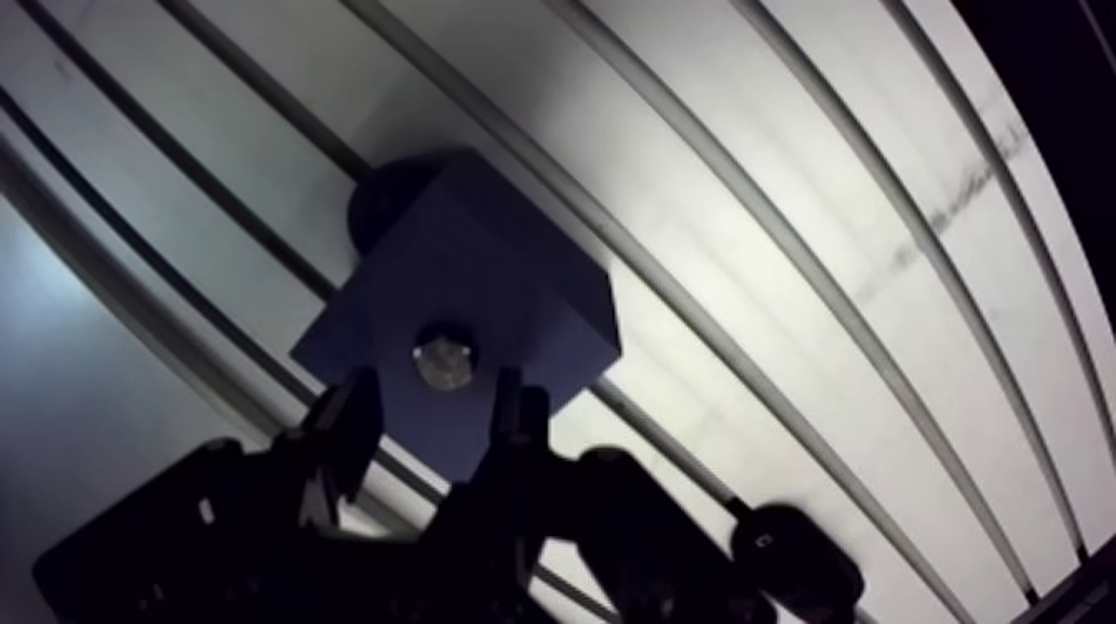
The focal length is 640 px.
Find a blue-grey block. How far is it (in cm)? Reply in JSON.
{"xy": [474, 268], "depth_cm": 17.7}
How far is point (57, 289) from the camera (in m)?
0.247
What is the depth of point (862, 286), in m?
0.248
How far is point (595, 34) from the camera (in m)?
0.217
